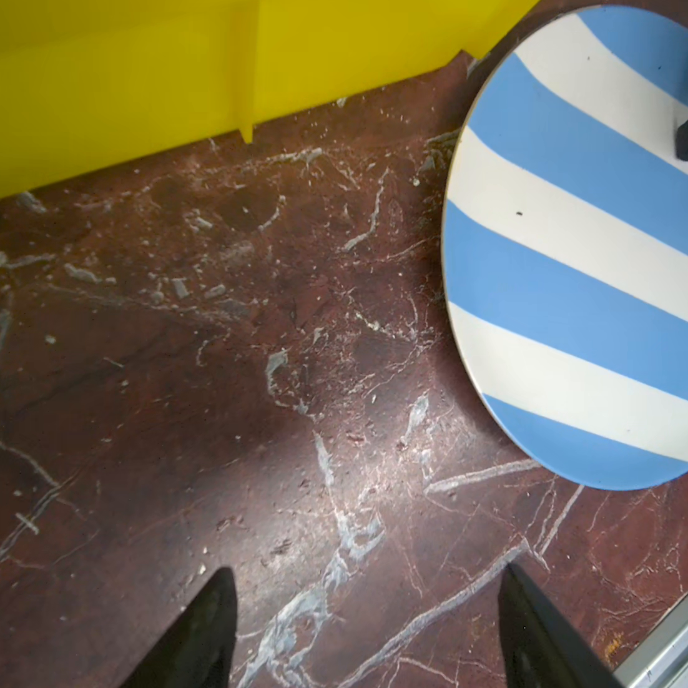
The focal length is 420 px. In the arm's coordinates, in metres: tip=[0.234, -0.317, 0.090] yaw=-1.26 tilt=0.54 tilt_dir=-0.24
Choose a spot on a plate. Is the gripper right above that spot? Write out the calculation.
Plate: pixel (620, 254)
Where the gripper would land: (305, 479)
Offset right in the image ≈ 0.149 m
Offset up in the image ≈ 0.091 m
Image right, in the arm's axes = (cos(yaw), sin(yaw)) = (cos(-1.26), sin(-1.26)) = (0.306, -0.952)
Image up, in the arm's axes = (-sin(yaw), cos(yaw)) = (0.952, 0.306)
Move = offset right * image right + offset up * image up = 0.149 * (0.306, -0.952) + 0.091 * (0.952, 0.306) = (0.132, -0.114) m
Goal = tip + move = (0.234, -0.317) + (0.132, -0.114) = (0.366, -0.431) m
Distance to move = sqrt(0.132^2 + (-0.114)^2) = 0.174 m
Lined up (within 0.02 m)? 0.174 >= 0.02, so no
